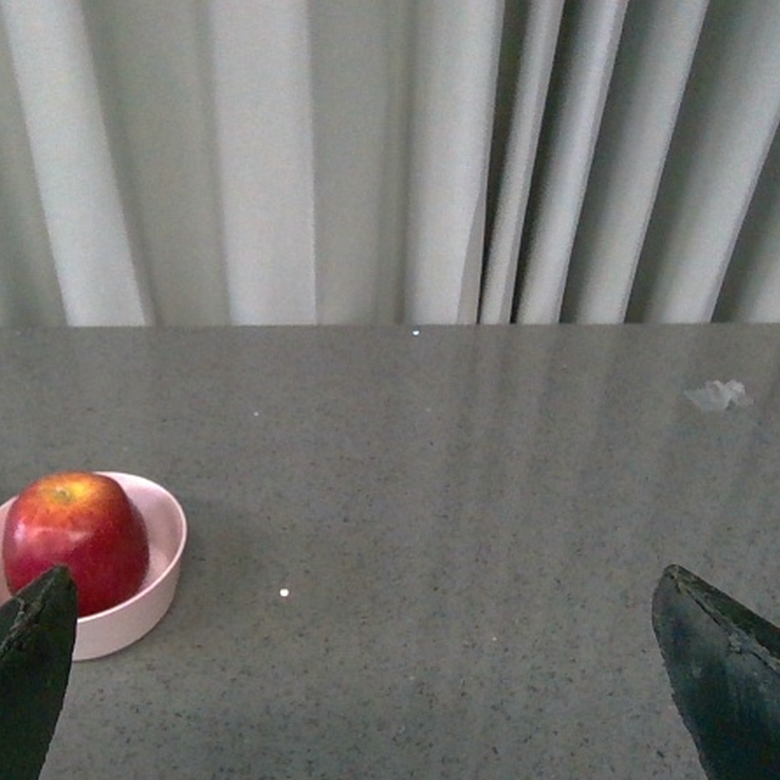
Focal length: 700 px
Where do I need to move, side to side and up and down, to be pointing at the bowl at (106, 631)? 113mm to the left, 204mm down
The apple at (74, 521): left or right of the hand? left
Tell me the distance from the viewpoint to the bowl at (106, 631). about 363mm
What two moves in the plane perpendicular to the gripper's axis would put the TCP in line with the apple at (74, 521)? 128mm to the left, 151mm down
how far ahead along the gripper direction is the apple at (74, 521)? about 210mm
